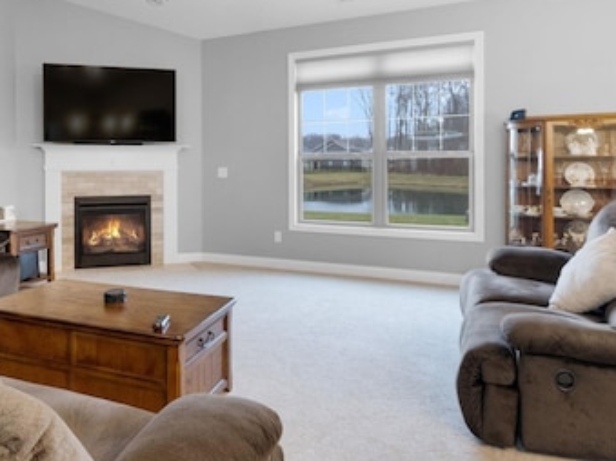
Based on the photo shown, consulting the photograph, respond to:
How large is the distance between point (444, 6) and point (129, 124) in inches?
137

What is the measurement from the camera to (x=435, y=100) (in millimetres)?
5299

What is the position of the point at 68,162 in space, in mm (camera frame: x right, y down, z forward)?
(-2719, -767, 5245)

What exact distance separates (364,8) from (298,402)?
3.99 meters

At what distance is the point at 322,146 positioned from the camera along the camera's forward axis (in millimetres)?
5753

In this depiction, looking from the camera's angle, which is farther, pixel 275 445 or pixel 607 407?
pixel 607 407

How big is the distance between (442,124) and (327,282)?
1.96 metres

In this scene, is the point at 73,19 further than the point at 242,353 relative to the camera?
Yes

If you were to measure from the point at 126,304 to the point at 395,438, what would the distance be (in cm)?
133

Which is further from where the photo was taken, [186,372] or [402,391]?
[402,391]

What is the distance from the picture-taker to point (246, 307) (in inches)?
165

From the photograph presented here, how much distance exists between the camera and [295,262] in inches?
229

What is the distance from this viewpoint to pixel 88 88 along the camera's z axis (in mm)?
5081

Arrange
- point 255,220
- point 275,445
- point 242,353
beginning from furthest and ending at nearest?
1. point 255,220
2. point 242,353
3. point 275,445

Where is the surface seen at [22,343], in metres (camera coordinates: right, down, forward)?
(-1.31, 0.52, 2.14)

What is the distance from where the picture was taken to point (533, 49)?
192 inches

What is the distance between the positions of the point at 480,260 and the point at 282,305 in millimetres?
2058

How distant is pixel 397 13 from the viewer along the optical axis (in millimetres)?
5166

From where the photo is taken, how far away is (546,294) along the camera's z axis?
2.98 m

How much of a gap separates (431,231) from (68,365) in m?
3.98

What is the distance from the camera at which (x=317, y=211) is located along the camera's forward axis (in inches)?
230

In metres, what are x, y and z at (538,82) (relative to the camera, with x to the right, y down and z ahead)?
(2.02, -1.36, 4.90)

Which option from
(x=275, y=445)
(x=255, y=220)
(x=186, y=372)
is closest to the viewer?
(x=275, y=445)
